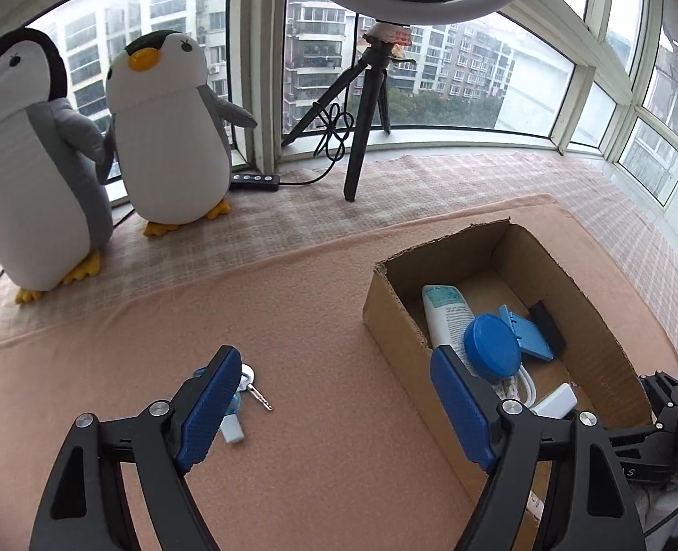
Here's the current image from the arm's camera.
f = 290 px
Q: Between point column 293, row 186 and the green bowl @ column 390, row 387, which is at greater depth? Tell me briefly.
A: I can't find the green bowl in this picture.
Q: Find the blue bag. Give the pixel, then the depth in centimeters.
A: I can't spot any blue bag.
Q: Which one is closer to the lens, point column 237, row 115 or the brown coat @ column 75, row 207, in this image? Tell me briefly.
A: I can't spot any brown coat.
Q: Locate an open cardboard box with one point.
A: column 390, row 305
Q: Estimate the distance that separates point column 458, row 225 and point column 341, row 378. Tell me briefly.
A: The estimated distance from point column 341, row 378 to point column 458, row 225 is 23.1 cm.
